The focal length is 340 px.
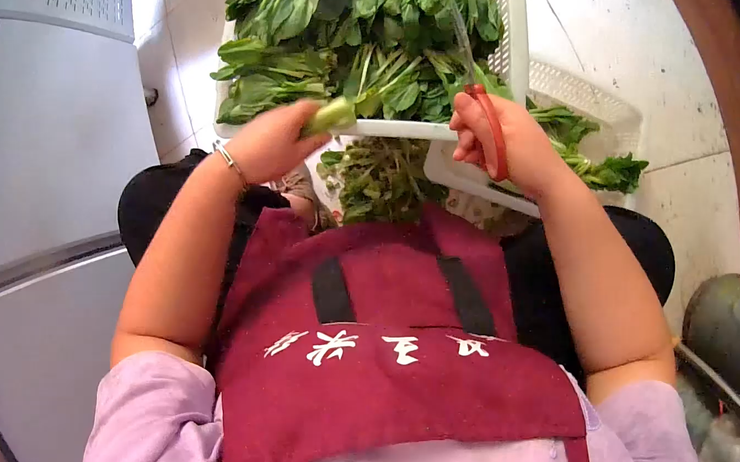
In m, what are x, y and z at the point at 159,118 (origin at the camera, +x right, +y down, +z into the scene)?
(-0.660, -0.382, 0.889)

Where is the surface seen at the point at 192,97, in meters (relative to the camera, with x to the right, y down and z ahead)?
(-0.500, -0.400, 0.827)

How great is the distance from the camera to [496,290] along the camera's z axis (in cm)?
37.1

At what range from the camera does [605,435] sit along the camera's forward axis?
5.96 inches

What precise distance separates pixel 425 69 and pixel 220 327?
43.6 cm

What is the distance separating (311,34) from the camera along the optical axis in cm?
44.2

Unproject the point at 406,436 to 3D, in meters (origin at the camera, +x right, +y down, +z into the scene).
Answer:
(0.018, 0.101, 0.145)

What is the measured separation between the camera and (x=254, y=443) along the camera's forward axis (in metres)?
0.14

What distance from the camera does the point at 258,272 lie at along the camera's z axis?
1.304ft

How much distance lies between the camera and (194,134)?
2.786 ft

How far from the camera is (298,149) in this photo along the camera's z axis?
1.071ft

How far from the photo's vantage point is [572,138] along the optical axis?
2.104 ft

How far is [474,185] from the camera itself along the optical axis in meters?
0.65
